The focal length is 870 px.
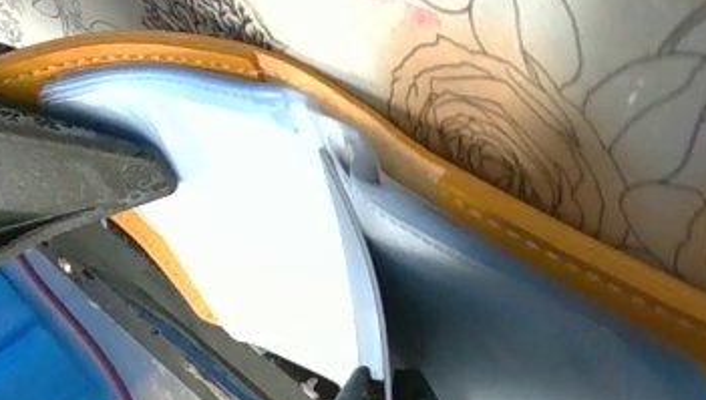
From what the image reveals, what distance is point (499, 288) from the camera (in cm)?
11.8

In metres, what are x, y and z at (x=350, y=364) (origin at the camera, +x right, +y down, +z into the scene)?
(0.000, 0.034, 0.178)

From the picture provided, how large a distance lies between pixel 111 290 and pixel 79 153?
0.236m

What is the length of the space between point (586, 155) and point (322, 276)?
0.251ft

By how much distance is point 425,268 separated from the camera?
128 millimetres

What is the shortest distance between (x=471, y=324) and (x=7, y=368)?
71.9cm

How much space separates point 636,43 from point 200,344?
28.4 centimetres

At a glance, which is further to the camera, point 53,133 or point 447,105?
point 53,133

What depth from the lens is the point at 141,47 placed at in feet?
0.504

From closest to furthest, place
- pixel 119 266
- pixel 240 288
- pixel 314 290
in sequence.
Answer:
pixel 314 290, pixel 240 288, pixel 119 266

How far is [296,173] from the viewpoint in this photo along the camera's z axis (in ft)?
0.501

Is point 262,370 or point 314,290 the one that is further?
point 262,370

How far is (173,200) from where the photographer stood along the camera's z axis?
0.188 metres

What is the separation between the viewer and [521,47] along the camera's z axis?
0.098m

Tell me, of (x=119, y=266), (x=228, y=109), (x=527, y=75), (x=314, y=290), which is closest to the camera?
(x=527, y=75)

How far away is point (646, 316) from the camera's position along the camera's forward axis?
0.104 m

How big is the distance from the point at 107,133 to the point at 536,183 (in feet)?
0.314

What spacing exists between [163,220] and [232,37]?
0.203ft

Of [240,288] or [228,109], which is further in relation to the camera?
[240,288]

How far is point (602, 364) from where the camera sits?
110 mm

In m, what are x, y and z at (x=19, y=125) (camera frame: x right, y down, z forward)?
(-0.060, -0.013, 0.163)

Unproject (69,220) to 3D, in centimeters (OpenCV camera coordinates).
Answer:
(-5.8, 0.4, 18.1)

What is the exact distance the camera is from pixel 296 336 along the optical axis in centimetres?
19.3
